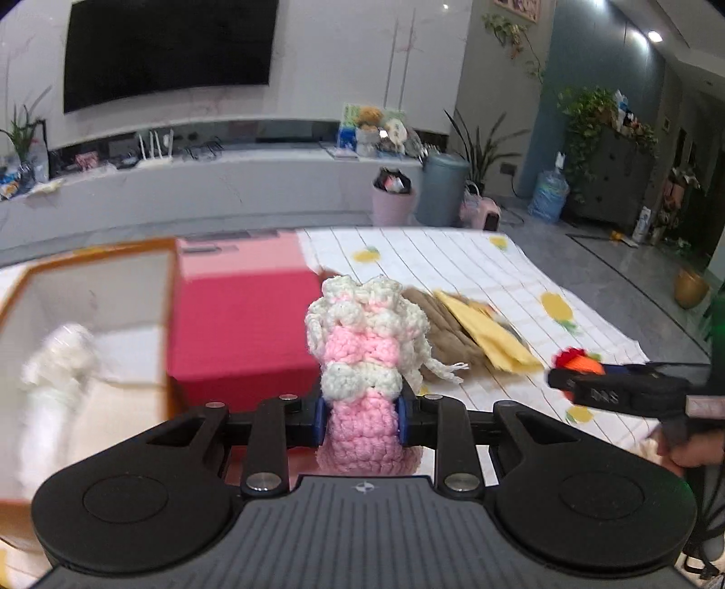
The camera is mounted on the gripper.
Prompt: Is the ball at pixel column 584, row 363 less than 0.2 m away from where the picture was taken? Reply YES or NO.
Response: NO.

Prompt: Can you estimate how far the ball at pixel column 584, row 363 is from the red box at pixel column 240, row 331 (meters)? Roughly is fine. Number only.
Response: 0.3

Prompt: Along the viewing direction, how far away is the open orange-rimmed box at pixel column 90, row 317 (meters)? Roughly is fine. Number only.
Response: 0.3

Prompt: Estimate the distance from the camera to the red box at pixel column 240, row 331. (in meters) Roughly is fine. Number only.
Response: 0.2

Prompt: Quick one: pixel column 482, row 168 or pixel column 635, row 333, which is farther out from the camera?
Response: pixel column 482, row 168

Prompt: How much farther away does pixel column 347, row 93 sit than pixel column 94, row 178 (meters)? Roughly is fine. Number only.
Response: 0.4

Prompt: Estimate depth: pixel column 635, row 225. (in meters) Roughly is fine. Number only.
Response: 2.7

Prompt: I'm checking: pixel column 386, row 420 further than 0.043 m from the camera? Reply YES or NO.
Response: YES.

